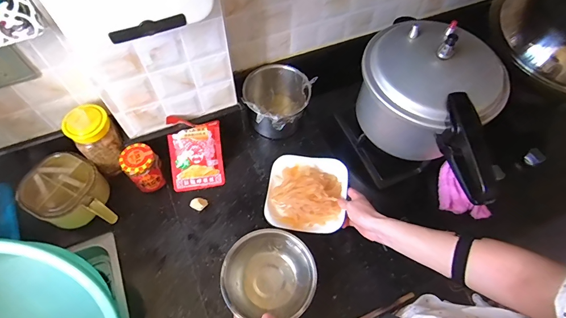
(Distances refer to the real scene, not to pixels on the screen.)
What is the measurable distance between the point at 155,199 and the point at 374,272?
0.504 metres

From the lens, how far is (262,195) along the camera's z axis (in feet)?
2.492

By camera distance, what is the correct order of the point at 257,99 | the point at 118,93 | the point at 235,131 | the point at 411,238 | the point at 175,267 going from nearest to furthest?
1. the point at 411,238
2. the point at 118,93
3. the point at 175,267
4. the point at 257,99
5. the point at 235,131

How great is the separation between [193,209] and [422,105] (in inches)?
20.05

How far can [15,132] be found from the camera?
2.246 feet

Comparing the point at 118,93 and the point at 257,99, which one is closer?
the point at 118,93

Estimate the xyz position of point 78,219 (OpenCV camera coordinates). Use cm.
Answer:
(-41.1, 12.2, 67.6)

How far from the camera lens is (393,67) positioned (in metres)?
0.604

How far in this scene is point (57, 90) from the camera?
64.9cm

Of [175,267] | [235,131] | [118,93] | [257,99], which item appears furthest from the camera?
[235,131]

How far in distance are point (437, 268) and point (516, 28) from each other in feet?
2.088

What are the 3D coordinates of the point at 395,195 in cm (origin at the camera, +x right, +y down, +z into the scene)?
(30.2, 9.7, 90.1)

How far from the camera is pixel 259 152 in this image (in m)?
0.826

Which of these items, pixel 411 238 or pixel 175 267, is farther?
pixel 175 267

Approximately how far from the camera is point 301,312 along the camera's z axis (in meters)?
0.582

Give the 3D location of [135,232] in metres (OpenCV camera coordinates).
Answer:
(-0.315, 0.158, 0.717)

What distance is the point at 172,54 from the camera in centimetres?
59.2

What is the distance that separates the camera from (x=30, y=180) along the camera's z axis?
0.696 metres

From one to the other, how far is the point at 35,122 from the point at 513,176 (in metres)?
1.094

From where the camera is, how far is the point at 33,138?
27.89 inches

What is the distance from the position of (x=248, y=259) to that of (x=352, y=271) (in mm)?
215

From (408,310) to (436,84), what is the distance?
0.378m
